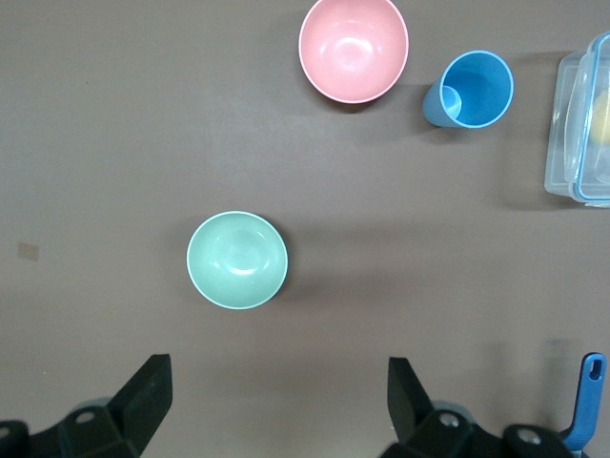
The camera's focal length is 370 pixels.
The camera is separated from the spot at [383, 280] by 549 mm.
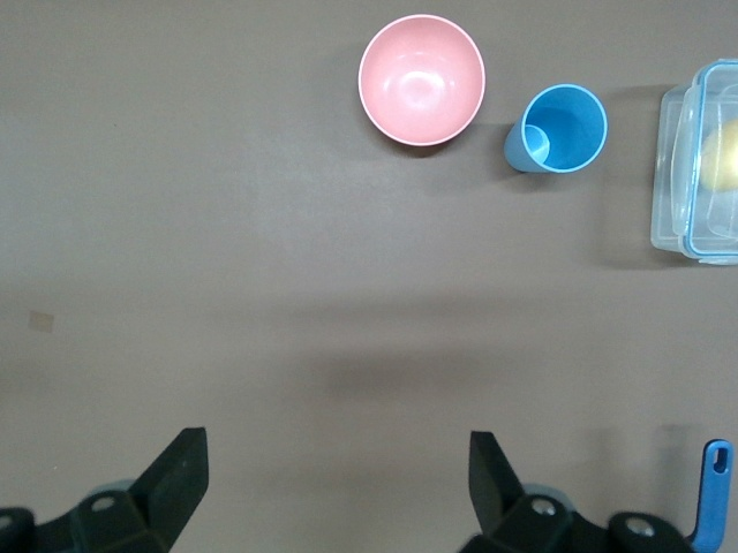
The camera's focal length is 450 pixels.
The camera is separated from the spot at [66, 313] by 552 mm.
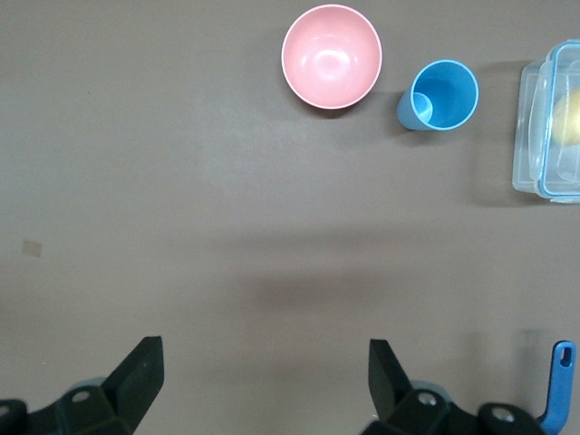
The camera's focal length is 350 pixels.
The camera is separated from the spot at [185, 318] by 564 mm.
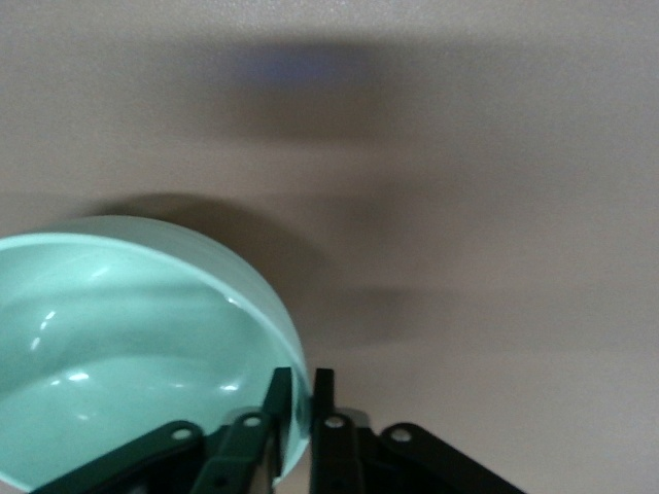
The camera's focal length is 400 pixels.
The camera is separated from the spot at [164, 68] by 136 mm.
